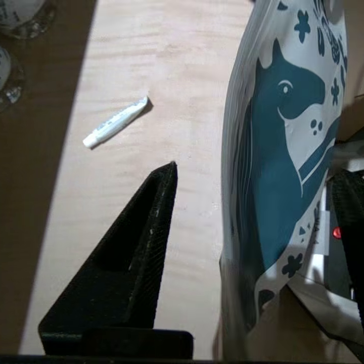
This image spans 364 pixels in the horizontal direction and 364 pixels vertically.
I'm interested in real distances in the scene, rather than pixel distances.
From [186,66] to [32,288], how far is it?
0.244m

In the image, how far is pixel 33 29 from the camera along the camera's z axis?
14.55 inches

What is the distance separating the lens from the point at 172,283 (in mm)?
270

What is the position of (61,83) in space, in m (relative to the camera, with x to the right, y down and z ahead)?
(-0.120, -0.100, 0.355)

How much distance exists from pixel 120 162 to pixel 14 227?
115 millimetres

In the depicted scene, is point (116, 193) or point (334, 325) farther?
point (334, 325)

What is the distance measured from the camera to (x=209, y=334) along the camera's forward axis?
0.828ft

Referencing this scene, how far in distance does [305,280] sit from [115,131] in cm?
56.9

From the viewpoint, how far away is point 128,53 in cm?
34.2

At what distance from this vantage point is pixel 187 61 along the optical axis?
32.1 cm

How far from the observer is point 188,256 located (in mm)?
272

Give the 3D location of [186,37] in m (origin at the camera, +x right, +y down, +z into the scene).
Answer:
(0.005, -0.142, 0.329)

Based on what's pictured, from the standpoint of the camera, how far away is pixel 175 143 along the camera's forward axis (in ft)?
0.991

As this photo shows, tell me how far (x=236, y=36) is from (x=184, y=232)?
19.3 centimetres

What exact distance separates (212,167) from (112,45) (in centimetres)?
17.2

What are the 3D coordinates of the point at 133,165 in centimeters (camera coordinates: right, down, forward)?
(-4.3, -1.4, 30.8)

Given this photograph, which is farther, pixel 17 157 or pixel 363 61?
pixel 363 61

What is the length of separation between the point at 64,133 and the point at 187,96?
0.412 ft

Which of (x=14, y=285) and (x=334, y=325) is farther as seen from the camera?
(x=334, y=325)

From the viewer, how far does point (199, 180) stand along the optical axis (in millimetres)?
286

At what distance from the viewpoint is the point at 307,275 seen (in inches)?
27.56

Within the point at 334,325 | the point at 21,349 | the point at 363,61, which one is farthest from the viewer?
the point at 363,61

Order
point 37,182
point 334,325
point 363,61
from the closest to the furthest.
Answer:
point 37,182 < point 334,325 < point 363,61
